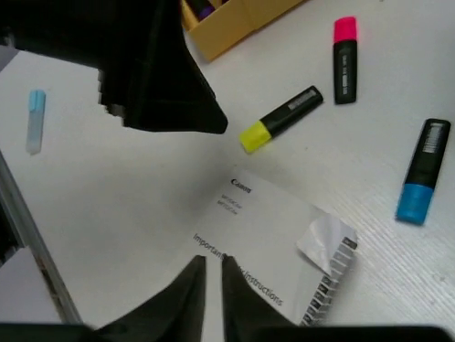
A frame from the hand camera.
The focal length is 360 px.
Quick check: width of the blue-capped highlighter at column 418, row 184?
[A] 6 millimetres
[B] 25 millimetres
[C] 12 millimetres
B
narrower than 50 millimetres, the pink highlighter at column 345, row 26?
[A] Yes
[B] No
A
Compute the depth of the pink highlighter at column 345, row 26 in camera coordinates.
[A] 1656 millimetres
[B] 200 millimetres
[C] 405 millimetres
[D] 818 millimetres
C
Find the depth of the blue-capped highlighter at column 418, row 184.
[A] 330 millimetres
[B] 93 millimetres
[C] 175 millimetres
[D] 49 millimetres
A
